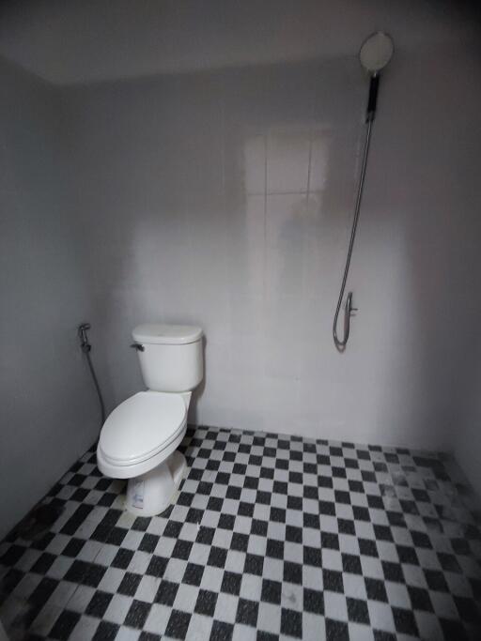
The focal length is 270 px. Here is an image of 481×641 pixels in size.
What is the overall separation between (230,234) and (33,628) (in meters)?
1.67

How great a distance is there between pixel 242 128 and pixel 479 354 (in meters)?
1.55

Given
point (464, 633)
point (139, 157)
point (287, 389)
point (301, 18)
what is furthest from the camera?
point (287, 389)

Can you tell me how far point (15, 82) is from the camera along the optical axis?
1.16 m

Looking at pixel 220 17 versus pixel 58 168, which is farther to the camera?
pixel 58 168

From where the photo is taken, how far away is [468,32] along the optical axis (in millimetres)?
1029

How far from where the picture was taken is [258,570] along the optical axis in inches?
41.4

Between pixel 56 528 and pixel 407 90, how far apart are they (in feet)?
7.80

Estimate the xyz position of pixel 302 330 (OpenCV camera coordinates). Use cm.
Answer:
(34, 6, 149)

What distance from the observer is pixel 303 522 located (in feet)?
4.02

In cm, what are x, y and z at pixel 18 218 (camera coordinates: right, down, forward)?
(-97, -45, 120)

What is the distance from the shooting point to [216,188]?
1338 millimetres

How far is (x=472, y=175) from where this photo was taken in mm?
1151

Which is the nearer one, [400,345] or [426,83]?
[426,83]

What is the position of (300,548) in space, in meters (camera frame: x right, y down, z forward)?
(0.24, 0.93, 1.12)

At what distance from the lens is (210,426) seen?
1.82 m

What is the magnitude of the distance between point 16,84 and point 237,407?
1897mm

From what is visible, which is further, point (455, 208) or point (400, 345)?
point (400, 345)

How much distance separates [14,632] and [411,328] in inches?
76.8

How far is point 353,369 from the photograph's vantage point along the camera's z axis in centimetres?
151

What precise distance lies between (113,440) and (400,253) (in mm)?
1518

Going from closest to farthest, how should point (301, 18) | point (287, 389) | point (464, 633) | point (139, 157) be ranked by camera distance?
point (464, 633) → point (301, 18) → point (139, 157) → point (287, 389)

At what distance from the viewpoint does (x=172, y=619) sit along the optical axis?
0.93 metres
